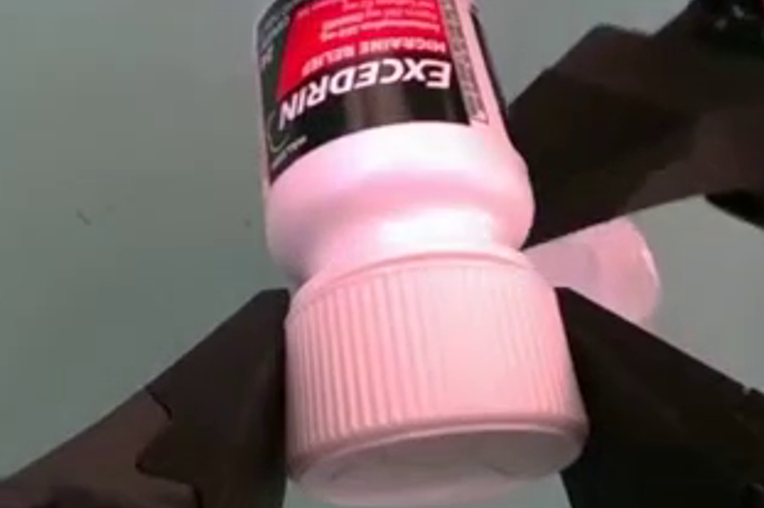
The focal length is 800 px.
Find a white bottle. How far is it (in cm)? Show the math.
Position in the image: (401, 204)
Edges: (270, 239), (534, 217)
Apparent size = sqrt((534 - 270)**2 + (239 - 217)**2) = 265 px
True size ~ 3.3 cm
Distance = focal length * true size / apparent size = 800 * 3.3 / 265 = 10.0 cm
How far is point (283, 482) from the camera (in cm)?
9.2
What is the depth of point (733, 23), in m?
0.135
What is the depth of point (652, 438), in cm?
7.2
